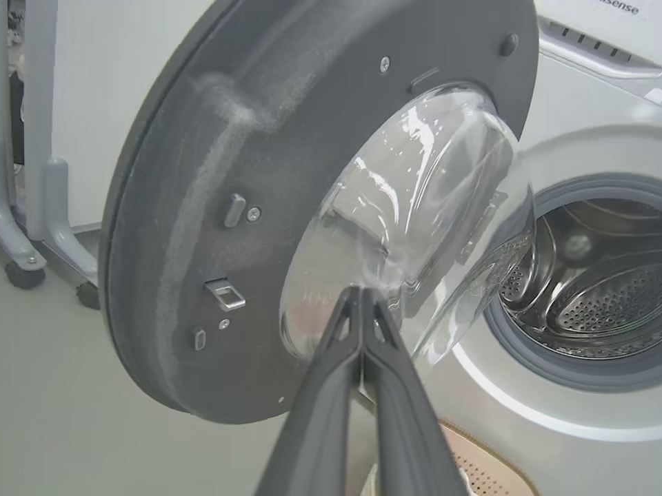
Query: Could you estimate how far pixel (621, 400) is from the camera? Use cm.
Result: Estimated at 44.4 cm.
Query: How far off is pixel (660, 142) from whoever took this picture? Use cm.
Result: Depth: 34.8 cm.
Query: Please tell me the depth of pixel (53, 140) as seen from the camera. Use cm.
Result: About 54.4 cm.
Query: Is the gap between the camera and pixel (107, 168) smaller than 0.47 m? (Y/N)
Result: N
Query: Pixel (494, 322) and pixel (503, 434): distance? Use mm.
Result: About 194 mm, straight-line.
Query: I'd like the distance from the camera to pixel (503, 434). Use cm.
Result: Around 53.6 cm.
